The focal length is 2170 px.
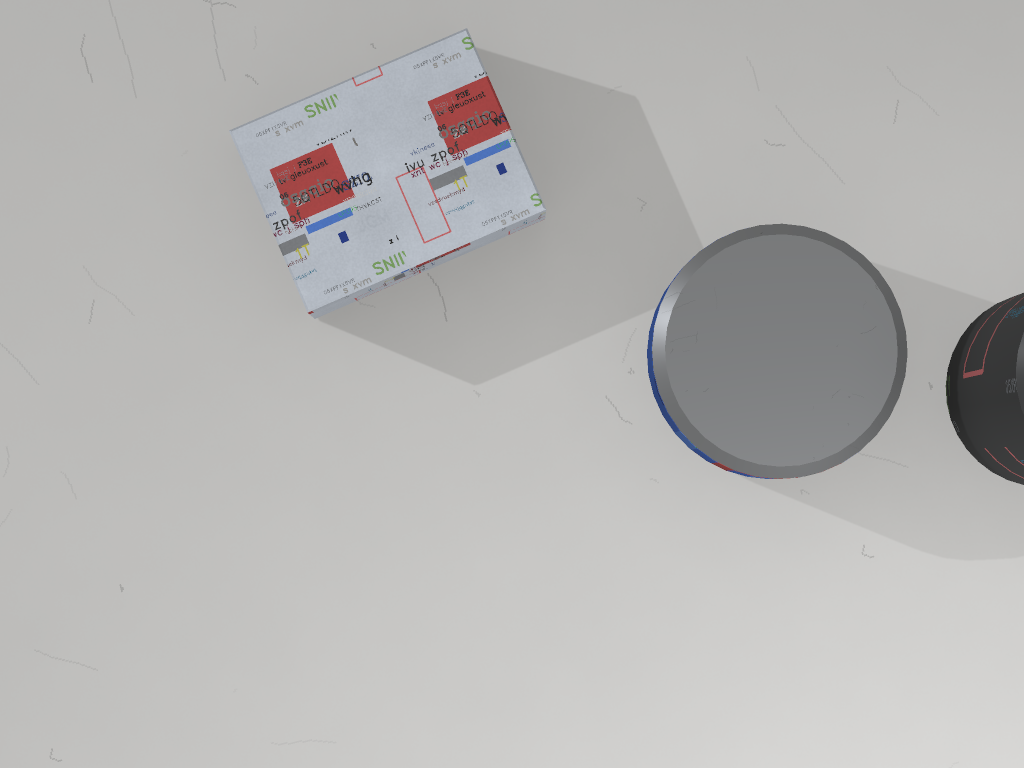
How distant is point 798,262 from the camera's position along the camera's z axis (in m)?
0.718

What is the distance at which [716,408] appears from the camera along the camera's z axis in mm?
716

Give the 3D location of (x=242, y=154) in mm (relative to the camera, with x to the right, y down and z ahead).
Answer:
(-90, -77, 725)

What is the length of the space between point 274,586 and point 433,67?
0.610ft

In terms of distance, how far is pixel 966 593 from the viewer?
748 millimetres

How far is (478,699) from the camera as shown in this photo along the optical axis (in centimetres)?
74.7

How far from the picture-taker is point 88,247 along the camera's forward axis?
75.3cm

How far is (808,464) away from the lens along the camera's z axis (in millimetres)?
716

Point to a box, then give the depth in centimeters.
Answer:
[389, 174], 72.5 centimeters

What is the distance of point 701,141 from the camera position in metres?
0.755

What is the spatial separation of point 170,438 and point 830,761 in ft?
0.831

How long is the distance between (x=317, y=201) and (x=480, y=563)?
13.6cm

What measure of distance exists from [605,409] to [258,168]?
0.475 feet

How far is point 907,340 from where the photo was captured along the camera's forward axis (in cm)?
75.2

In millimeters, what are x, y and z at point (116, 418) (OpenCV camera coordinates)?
(-137, 12, 751)
